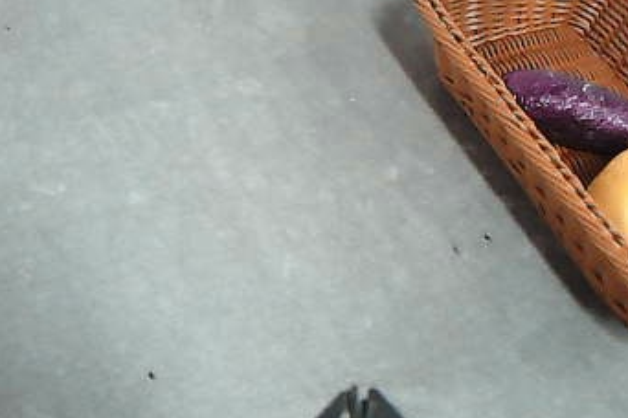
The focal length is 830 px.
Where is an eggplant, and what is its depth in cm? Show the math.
Position in the image: (579, 114)
Endpoints: (578, 149), (602, 87)
Span in pixels = √((602 - 578)² + (149 - 87)²) = 66 px
Real span ≈ 4.2 cm
Depth = focal length × real span / span in pixels = 830 × 4.2 / 66 = 52.8 cm
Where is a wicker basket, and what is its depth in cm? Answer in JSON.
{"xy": [568, 4], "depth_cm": 63.2}
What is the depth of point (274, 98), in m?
0.518
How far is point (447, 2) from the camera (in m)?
0.553
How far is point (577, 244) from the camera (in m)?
0.479
